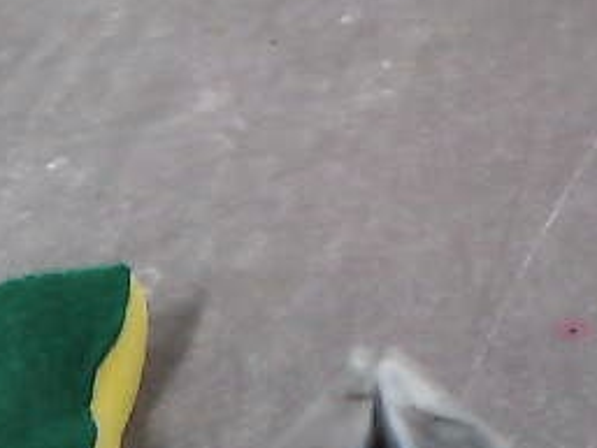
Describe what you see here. A green and yellow sponge sits at the left edge of a scuffed grey surface, with the blurry tips of a gripper at the bottom and a small reddish spot on the right.
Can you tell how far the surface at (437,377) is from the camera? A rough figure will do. around 31 cm
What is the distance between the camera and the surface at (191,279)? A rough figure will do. around 39 cm
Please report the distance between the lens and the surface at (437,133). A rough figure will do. around 41 cm
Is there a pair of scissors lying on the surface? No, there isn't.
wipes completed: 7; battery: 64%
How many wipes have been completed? 7 wipes
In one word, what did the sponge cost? Unknown
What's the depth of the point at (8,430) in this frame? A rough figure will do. around 29 cm
